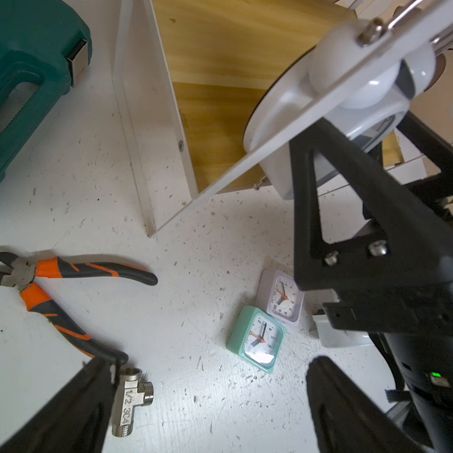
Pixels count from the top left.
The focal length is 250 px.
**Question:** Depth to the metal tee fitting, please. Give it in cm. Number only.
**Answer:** 25.1

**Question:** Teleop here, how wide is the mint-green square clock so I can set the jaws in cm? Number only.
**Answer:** 6.5

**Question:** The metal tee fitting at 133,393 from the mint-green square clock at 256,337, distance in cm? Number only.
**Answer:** 15.2

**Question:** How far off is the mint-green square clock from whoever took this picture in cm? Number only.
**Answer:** 31.8

